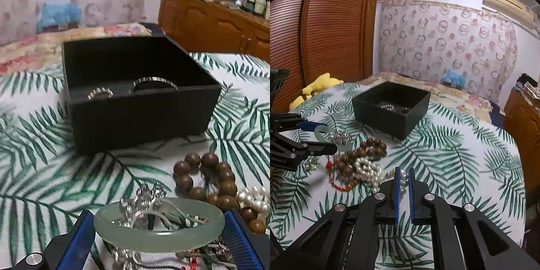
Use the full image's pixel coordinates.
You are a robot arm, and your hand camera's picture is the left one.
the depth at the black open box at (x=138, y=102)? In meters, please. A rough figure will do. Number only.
0.17
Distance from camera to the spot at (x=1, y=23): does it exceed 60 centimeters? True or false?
True
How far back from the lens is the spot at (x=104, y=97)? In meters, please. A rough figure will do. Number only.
0.16
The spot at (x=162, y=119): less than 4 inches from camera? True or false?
False
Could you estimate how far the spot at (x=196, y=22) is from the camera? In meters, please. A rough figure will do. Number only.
1.65
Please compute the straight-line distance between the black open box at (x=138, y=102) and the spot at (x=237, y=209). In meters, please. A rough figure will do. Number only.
0.10
